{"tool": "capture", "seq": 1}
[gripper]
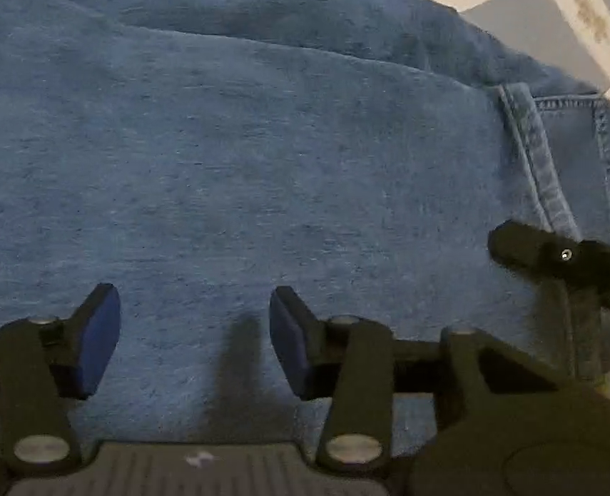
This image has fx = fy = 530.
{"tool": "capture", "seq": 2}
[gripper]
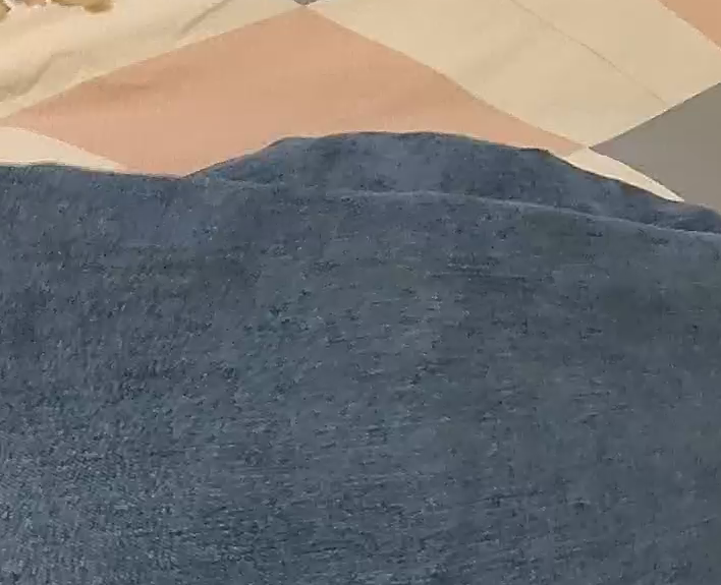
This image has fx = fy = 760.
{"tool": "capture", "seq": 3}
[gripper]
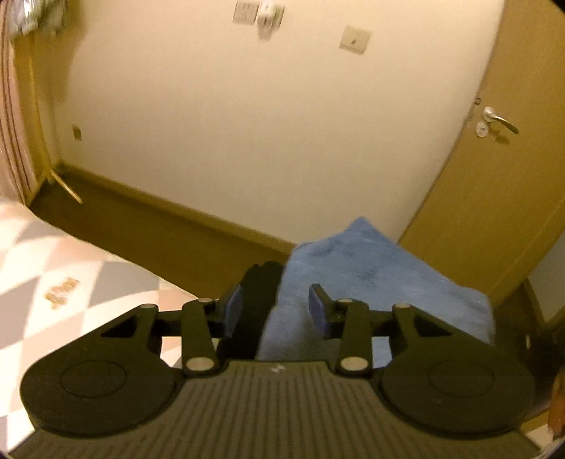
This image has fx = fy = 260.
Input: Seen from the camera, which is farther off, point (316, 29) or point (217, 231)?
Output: Point (217, 231) sits farther back.
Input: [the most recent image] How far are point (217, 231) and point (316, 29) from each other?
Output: ~44.5 inches
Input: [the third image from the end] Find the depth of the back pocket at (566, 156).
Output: 11.5 inches or so.
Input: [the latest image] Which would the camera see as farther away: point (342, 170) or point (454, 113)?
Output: I'd go with point (342, 170).
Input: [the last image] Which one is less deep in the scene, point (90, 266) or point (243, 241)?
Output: That's point (90, 266).
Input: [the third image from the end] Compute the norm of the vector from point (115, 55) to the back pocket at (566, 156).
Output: Somewhere around 10.2 inches.
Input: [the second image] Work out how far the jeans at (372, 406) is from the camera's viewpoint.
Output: About 6.7 inches from the camera.
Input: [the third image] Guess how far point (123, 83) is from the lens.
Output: That's 40.5 inches.
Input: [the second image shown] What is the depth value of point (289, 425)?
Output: The depth is 6.4 inches.
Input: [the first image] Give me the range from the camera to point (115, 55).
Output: It's about 6.5 inches away.
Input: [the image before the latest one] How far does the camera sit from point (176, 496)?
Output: 5.9 inches from the camera.
